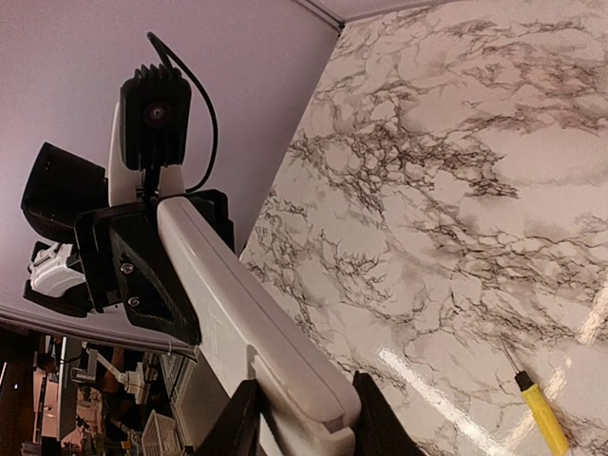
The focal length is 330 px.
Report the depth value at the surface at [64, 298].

41.7 cm

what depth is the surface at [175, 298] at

13.0 cm

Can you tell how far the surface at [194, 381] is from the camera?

85.5 cm

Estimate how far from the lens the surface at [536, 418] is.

21.3 cm

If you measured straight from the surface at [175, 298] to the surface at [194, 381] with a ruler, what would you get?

87.5 cm

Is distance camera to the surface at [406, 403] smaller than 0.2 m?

nope

